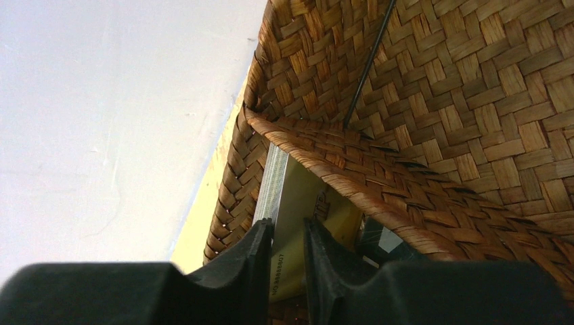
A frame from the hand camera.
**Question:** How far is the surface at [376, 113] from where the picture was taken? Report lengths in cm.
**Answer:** About 16.1cm

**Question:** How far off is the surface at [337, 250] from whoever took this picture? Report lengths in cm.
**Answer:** About 10.2cm

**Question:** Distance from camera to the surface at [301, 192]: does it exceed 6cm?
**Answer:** Yes

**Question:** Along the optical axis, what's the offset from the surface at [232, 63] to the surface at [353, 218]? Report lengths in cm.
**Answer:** About -9.3cm

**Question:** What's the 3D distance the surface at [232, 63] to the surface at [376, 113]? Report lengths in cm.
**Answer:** About 14.6cm

